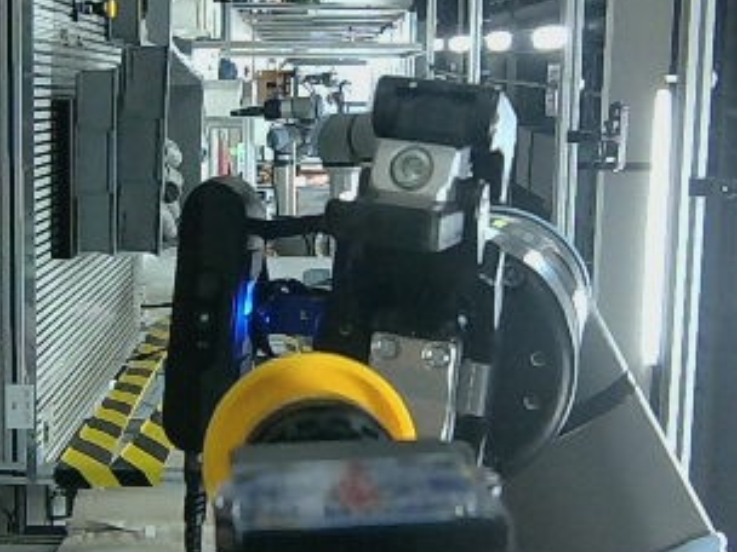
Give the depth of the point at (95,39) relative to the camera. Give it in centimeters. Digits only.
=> 237.8
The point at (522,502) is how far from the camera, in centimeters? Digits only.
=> 43.6
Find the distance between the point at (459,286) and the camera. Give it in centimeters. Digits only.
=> 29.5
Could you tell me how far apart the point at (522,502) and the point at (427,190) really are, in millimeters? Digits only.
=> 214
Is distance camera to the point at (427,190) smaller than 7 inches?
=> no
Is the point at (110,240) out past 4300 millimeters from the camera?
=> no
